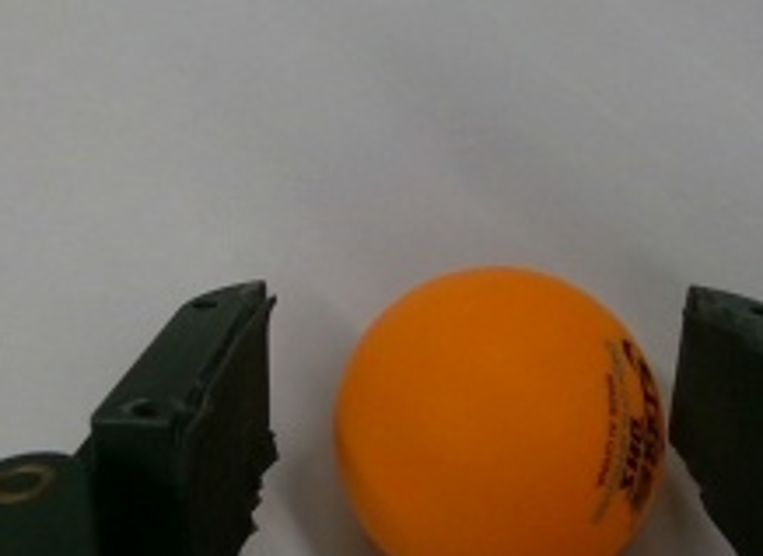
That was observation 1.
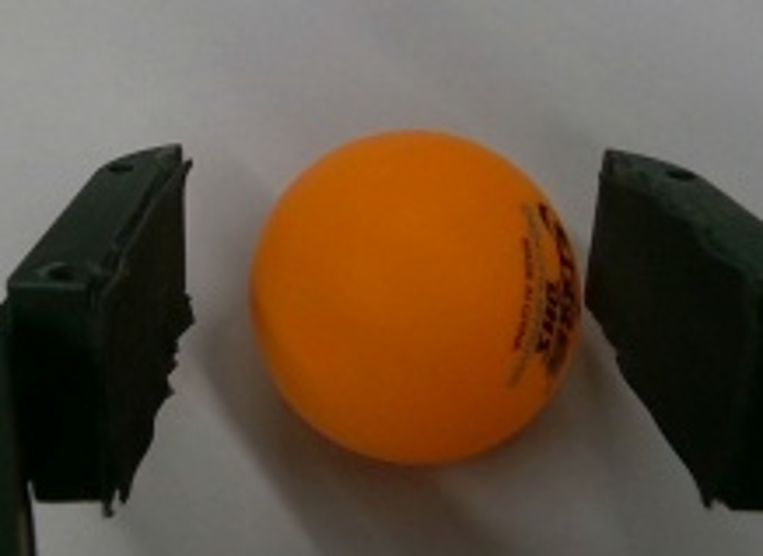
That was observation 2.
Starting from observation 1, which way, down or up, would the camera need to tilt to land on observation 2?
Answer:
down
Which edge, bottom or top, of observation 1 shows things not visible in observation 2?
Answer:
top
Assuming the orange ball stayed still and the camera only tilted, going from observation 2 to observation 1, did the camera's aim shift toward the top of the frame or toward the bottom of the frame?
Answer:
toward the top of the frame
